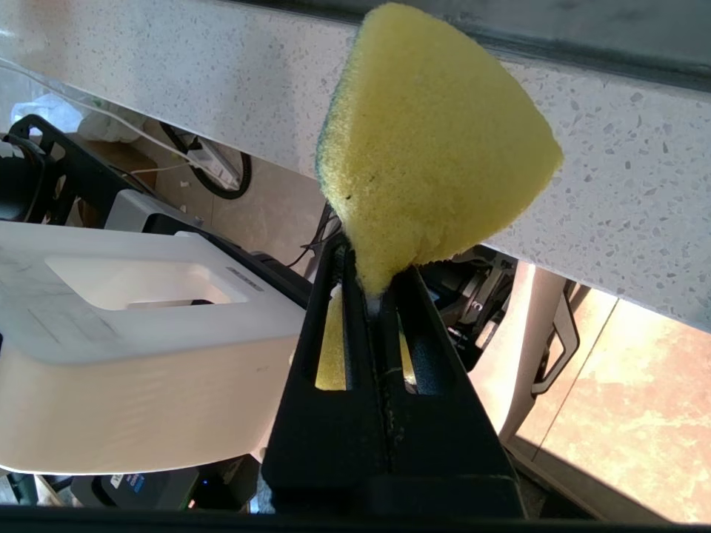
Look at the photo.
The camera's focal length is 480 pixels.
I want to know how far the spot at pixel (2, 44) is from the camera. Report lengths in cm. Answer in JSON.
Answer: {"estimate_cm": 50.2}
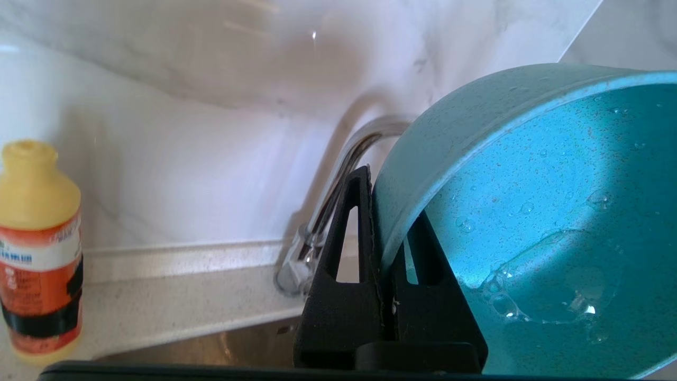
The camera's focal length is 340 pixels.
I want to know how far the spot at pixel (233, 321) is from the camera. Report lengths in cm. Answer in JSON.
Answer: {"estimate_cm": 46.2}
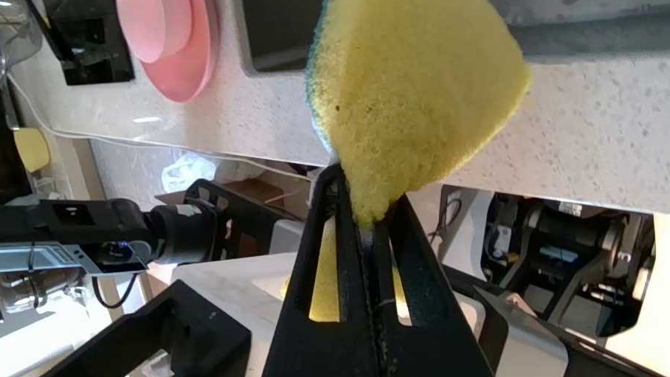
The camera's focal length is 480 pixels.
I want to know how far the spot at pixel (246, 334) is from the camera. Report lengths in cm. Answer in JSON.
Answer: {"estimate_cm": 30.2}
